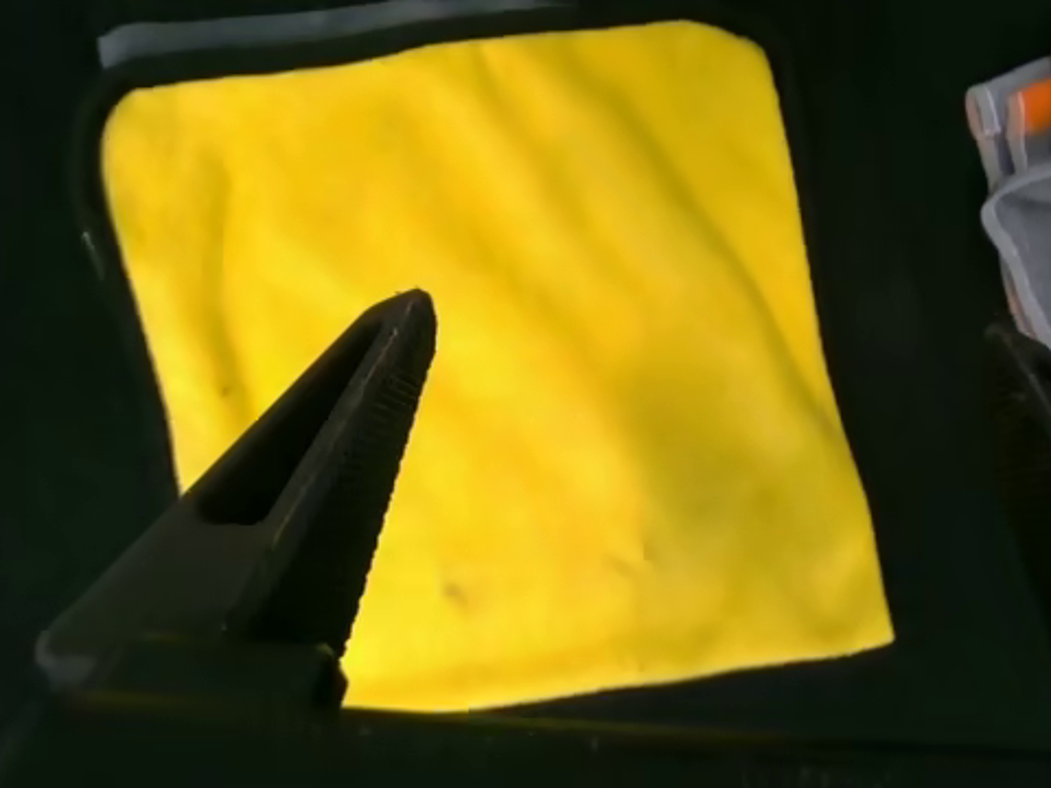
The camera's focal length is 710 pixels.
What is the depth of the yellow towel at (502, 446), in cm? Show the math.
Physical size ≈ 26.5 cm
Opposite edges: (442, 44), (541, 697)
Apparent size = √((541 - 442)² + (697 - 44)²) = 660 px
Depth = focal length · physical size / apparent size = 710 · 26.5 / 660 = 28.5 cm
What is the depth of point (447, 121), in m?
0.28
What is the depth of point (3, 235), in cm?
28.0
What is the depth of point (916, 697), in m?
0.30
